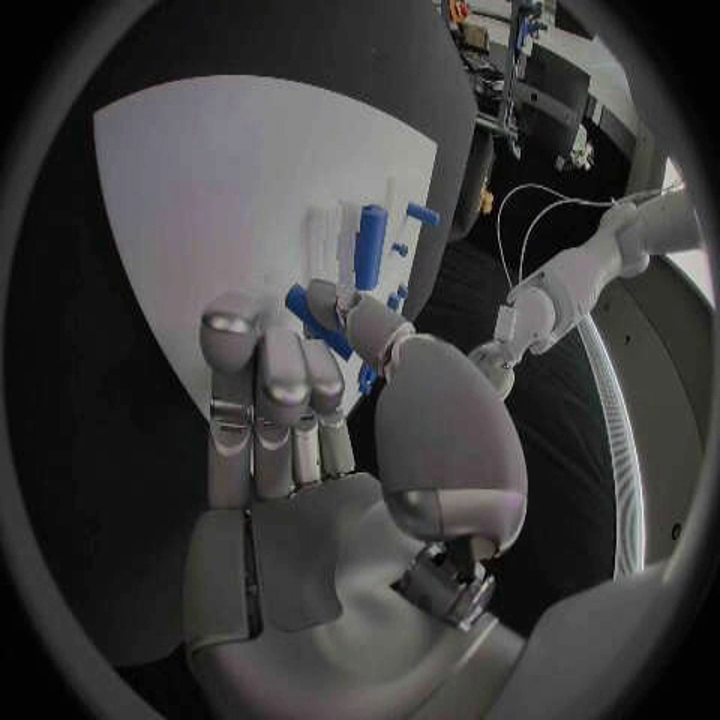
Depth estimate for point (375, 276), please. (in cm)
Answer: 17.8 centimetres
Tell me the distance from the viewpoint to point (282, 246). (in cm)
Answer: 11.8 centimetres
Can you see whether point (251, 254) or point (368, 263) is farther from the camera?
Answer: Point (368, 263)
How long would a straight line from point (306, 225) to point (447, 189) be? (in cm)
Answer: 44.1 centimetres
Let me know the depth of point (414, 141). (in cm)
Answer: 18.1 centimetres
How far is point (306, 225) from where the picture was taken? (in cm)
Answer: 12.6 centimetres
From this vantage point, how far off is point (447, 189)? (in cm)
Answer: 38.4 centimetres
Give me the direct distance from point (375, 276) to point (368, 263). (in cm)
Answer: 1.7 centimetres
